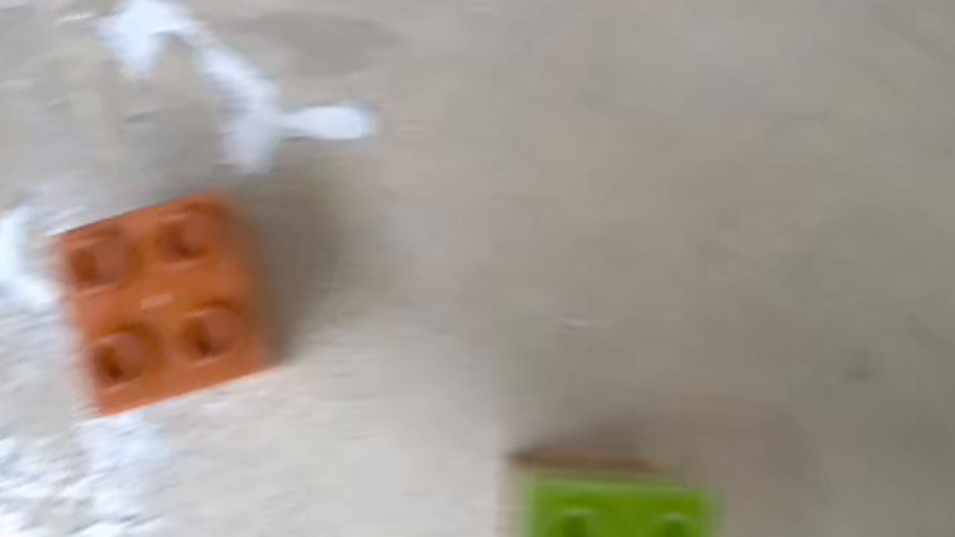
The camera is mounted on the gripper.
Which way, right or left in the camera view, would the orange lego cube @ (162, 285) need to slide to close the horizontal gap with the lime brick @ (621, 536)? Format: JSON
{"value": "right"}
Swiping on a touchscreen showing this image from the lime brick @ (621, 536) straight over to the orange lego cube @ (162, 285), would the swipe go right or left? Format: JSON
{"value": "left"}
